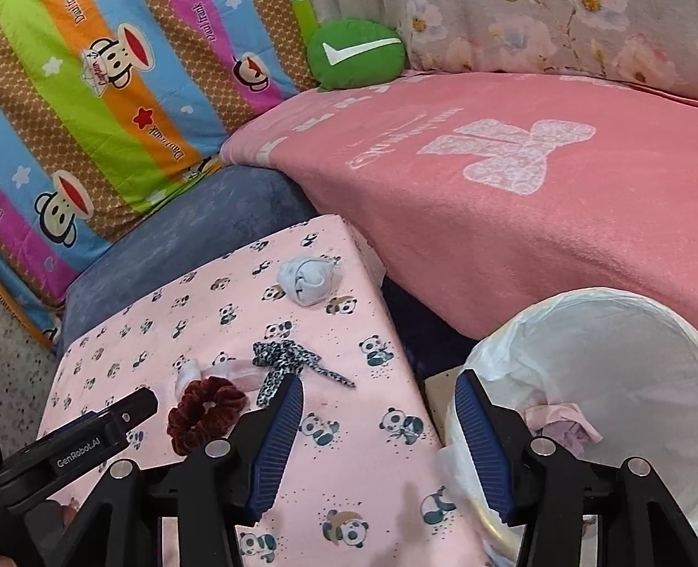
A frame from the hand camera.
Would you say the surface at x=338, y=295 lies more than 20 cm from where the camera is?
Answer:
yes
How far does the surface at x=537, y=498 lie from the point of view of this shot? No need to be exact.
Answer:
about 6 cm
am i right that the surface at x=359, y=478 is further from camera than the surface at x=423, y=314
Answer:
no
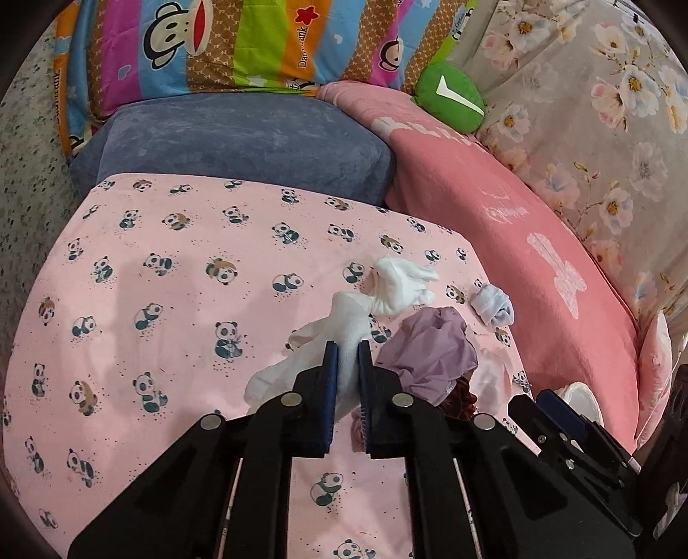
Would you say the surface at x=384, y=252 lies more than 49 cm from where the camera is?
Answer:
no
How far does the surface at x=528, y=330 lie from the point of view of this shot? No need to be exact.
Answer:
about 45 cm
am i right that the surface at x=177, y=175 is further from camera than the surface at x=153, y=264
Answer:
yes
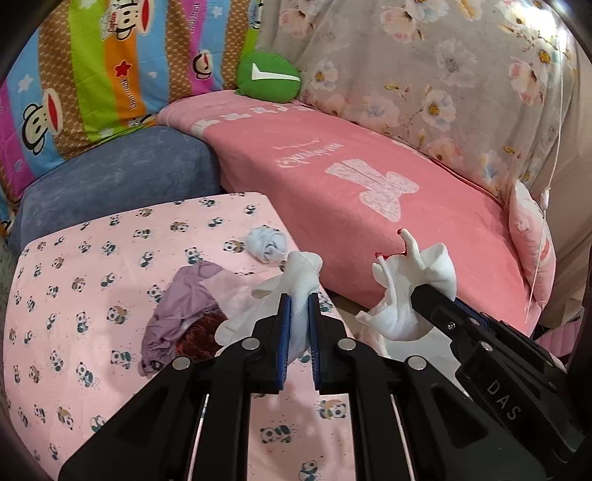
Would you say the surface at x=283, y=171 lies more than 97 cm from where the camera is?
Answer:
no
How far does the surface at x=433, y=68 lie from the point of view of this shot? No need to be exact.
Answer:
about 60 cm
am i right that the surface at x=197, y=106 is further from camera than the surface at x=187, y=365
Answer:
yes
